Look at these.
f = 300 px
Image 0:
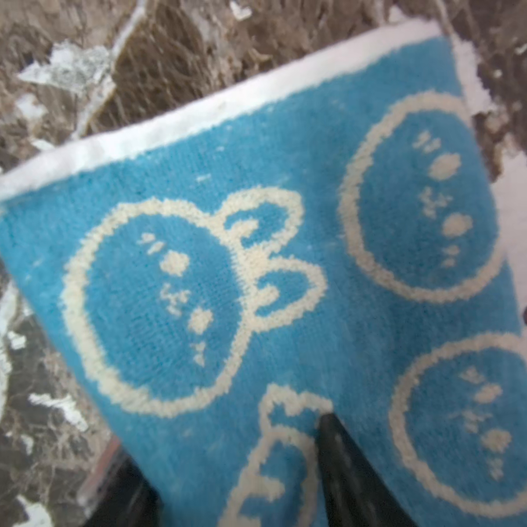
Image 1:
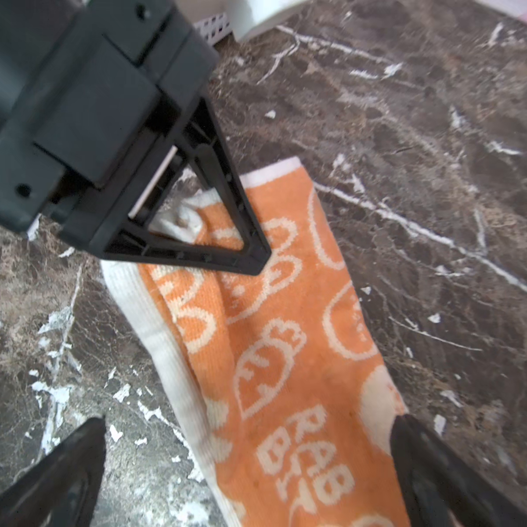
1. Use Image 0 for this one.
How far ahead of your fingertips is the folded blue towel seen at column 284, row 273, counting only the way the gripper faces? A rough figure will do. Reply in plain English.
Close to 10 millimeters.
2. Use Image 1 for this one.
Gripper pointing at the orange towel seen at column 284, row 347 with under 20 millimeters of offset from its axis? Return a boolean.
False
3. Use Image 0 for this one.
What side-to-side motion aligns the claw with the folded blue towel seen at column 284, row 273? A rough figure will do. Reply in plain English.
About 11 millimeters to the right, I think.
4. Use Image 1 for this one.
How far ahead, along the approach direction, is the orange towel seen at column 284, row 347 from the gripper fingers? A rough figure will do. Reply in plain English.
Around 74 millimeters to go.
